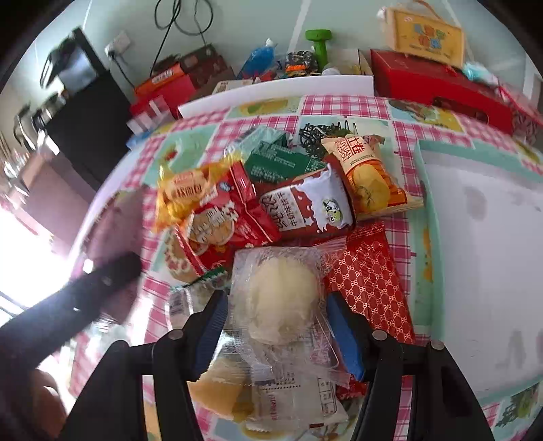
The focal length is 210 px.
Q: Tell me how far into the scene the spot at pixel (378, 331) sits, measured from the camera. Reply in plain English.
A: Roughly 7.6 centimetres from the viewpoint.
Q: What's the camera depth reading for the spot at pixel (215, 230)? Reply in plain English.
A: It's roughly 15.6 centimetres from the lens.
Q: Taking depth into account, what's the distance between the spot at pixel (227, 214) and the spot at pixel (353, 332)? Reply in plain English.
A: roughly 11.5 centimetres
Q: Work out how far the spot at pixel (193, 324) is from the camera's viewpoint. Reply in plain English.
A: Maybe 8.3 centimetres.
Q: So how far away from us is the spot at pixel (227, 214) in this picture? Reply in plain English.
A: 15.1 centimetres or so.
Q: The spot at pixel (344, 337): less than 20 centimetres from camera? Return a boolean.
A: True
